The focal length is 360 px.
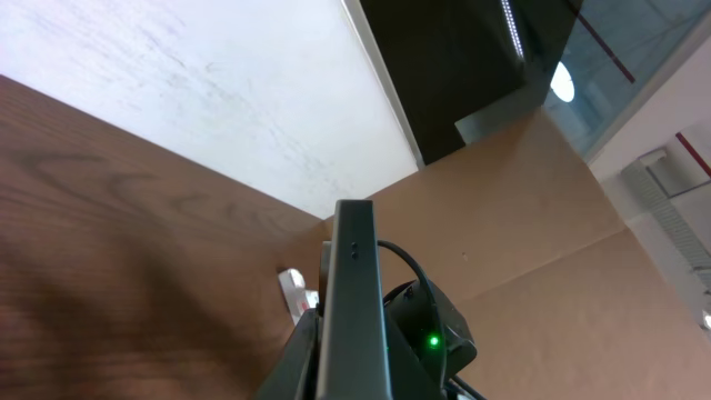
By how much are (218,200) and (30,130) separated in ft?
1.018

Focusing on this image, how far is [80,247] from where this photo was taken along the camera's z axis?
1.228 feet

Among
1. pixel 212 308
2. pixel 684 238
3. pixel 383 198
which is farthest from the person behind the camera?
pixel 684 238

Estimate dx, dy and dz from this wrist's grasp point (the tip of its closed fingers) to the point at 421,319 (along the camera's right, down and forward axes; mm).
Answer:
(46, 51, 161)

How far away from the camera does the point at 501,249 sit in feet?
3.354

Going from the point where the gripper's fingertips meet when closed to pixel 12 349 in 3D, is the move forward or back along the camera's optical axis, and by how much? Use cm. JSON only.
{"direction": "forward", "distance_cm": 18.8}

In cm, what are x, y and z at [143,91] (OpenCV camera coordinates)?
(-28.6, -14.5, 47.5)

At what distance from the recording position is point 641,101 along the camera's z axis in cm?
230.0

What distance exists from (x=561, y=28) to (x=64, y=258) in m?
1.015

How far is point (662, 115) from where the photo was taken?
243.4cm

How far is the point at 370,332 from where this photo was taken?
6.9 cm

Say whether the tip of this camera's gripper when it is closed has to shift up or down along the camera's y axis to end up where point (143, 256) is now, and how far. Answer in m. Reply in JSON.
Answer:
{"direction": "down", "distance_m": 0.035}

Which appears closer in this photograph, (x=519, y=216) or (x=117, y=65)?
(x=117, y=65)

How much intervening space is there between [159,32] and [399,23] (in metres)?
0.373

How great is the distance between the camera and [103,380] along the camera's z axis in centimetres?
33.4

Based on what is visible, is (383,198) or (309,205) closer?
(309,205)

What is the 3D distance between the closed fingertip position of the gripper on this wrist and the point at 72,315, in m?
0.368

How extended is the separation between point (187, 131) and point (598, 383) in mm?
1069

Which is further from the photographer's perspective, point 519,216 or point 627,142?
point 627,142

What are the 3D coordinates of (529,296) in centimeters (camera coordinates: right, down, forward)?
(46.1, 25.8, 97.1)

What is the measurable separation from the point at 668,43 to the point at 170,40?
2.714m

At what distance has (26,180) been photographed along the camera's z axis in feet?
1.159

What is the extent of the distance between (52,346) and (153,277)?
14.1 cm

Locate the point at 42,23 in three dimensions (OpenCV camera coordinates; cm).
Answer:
(-31.5, -17.6, 35.7)

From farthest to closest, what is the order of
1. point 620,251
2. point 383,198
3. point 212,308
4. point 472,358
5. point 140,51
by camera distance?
point 383,198 → point 620,251 → point 212,308 → point 140,51 → point 472,358

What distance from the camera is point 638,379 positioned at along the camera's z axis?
2.791 feet

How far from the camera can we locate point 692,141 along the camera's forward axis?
9.272 ft
